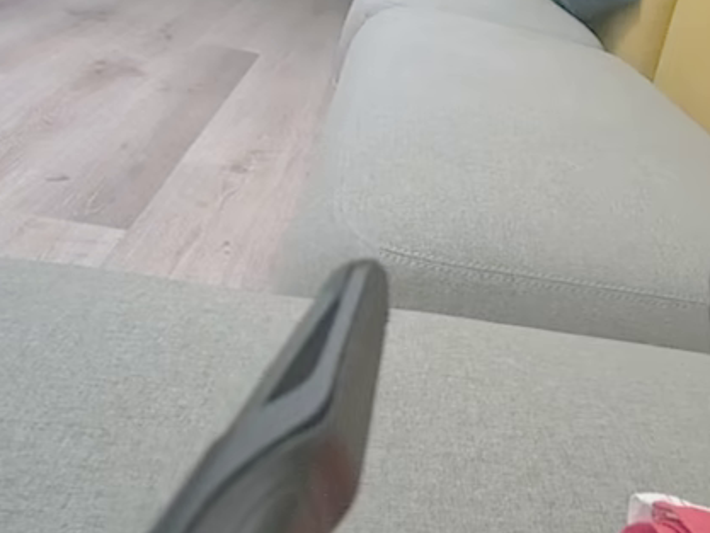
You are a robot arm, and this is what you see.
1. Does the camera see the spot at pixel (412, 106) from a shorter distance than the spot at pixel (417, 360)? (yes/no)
no
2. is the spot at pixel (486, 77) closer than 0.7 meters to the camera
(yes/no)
no
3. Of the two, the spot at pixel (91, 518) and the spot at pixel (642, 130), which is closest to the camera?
spot at pixel (91, 518)
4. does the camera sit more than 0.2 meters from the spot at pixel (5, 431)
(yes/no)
yes
